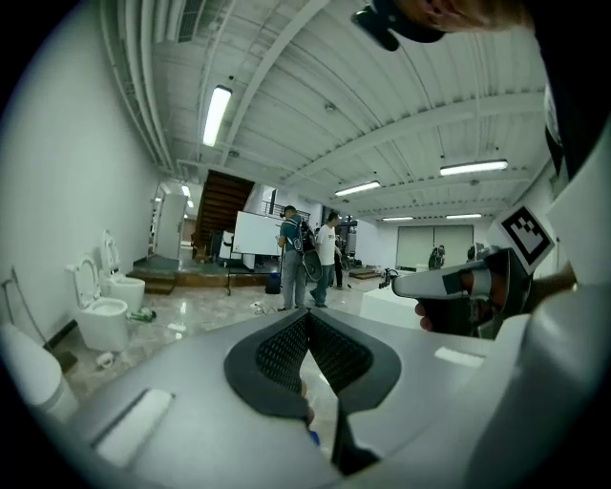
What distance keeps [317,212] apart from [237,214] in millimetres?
3626

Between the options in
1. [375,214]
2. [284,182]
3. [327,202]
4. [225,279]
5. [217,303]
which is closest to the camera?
[217,303]

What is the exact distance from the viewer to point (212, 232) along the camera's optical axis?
435.0cm

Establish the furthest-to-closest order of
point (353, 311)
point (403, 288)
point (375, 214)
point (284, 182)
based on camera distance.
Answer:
point (375, 214), point (284, 182), point (353, 311), point (403, 288)

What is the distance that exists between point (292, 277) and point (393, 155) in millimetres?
2725

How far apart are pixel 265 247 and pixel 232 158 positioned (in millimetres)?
2161

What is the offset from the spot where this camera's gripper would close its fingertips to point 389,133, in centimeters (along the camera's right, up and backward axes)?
(109.5, 150.1, -141.4)

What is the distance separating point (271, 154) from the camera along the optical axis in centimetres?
257.7

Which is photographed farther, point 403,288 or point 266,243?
point 266,243

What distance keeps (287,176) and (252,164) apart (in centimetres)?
93.6

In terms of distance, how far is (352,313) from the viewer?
7.494ft

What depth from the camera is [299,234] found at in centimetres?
198.7

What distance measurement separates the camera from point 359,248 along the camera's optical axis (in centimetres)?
622.4

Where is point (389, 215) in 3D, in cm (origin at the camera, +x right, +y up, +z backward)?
(318.5, 94.7, -507.4)

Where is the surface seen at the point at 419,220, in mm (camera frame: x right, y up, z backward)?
(4703, 826, -5113)

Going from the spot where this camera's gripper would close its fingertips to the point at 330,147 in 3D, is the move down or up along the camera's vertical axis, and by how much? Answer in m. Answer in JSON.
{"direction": "up", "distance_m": 1.682}

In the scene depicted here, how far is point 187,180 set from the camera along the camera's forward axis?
3340mm

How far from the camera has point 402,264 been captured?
568.4 cm

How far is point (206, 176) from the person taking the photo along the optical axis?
3189 mm

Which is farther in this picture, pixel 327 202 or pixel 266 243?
pixel 327 202

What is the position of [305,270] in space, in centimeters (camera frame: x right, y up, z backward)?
(-4.0, -45.9, -208.7)

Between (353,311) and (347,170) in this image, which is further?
(347,170)

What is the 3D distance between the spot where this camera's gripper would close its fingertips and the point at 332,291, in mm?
3736

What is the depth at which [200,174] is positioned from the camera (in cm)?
304.5

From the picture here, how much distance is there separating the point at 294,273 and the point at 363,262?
4.89 meters

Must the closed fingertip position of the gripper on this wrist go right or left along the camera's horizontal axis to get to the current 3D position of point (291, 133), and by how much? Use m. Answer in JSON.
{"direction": "left", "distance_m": 0.265}

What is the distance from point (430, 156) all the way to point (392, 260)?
4617 millimetres
